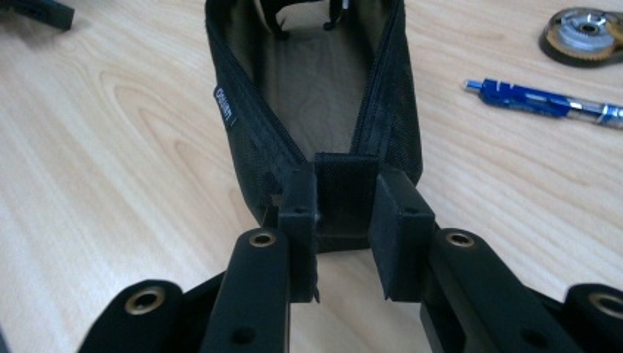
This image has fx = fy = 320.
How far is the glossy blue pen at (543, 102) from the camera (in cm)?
19.2
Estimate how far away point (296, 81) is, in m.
0.231
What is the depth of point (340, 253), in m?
0.161
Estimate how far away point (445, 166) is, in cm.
18.4
